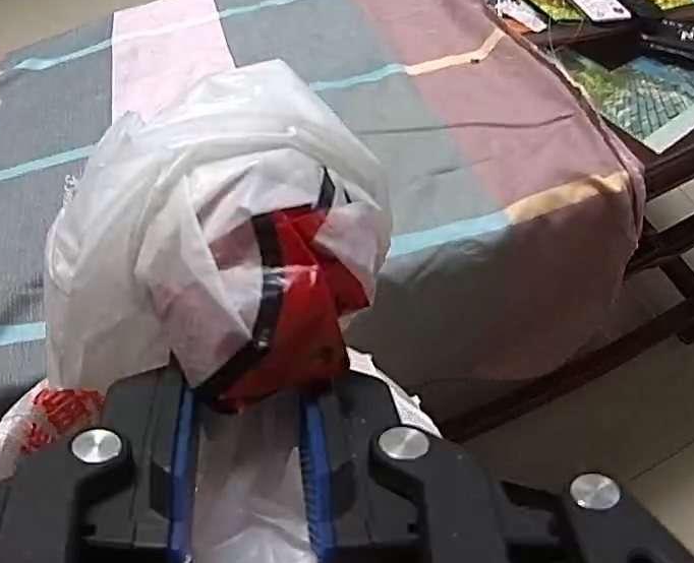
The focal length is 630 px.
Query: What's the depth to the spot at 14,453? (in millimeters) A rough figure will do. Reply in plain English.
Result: It's about 338 millimetres away.
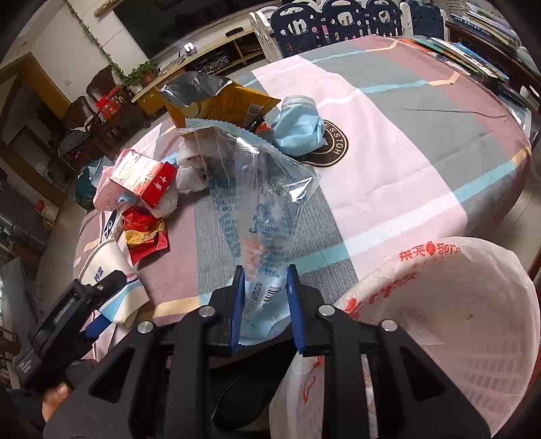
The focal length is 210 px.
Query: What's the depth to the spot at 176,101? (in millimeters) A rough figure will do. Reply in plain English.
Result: It's about 166 millimetres away.
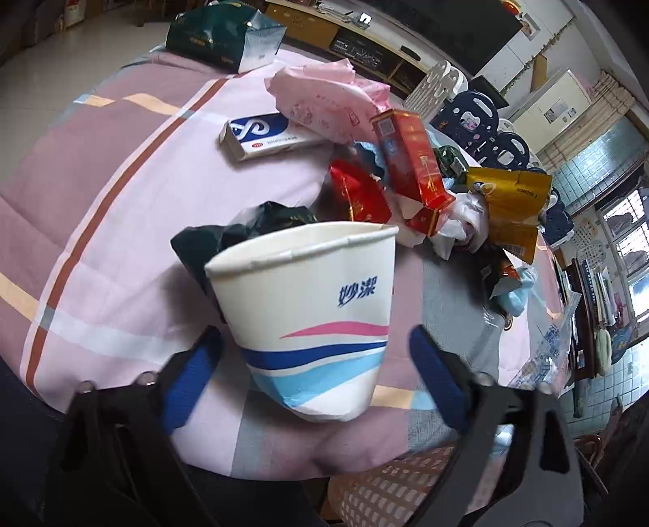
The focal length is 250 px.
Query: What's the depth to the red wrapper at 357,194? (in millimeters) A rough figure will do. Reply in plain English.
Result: It's about 178 millimetres away.
